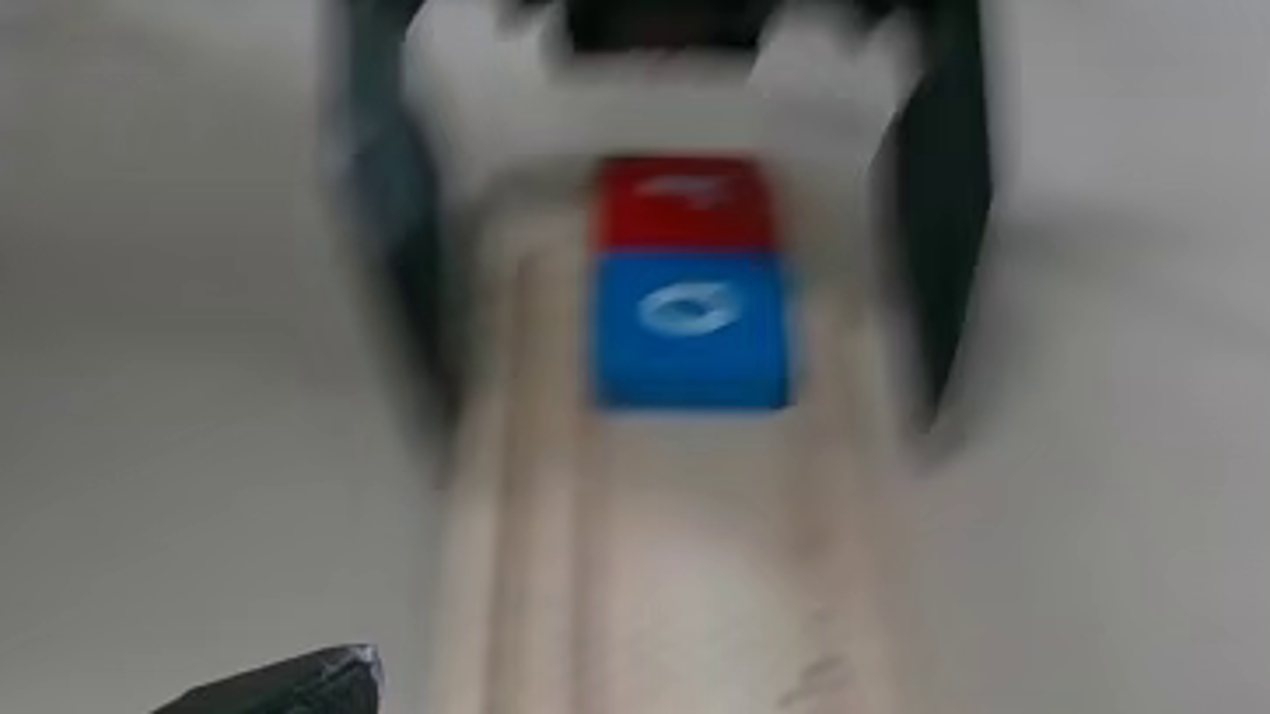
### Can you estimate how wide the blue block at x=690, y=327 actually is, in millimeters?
Around 30 millimeters across.

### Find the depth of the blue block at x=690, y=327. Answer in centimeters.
It's roughly 21.9 centimeters from the lens.

